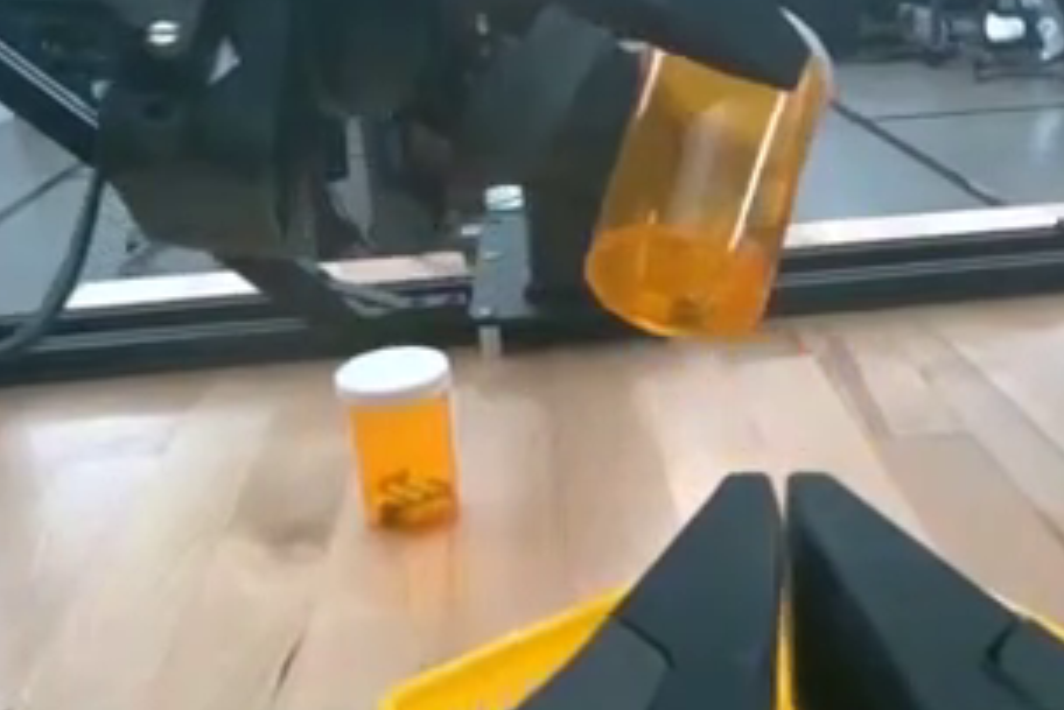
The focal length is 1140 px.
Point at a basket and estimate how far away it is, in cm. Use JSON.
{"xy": [456, 701], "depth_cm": 29.2}
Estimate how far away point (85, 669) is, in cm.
39.4
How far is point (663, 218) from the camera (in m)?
0.242
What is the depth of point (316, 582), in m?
0.440
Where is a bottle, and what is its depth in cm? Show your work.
Position in the image: (698, 208)
Edge pixels: (623, 145), (794, 195)
Apparent span = sqrt((794 - 623)**2 + (195 - 145)**2) = 178 px
Physical span ~ 3.8 cm
Distance = focal length * physical span / apparent span = 1140 * 3.8 / 178 = 24.3 cm
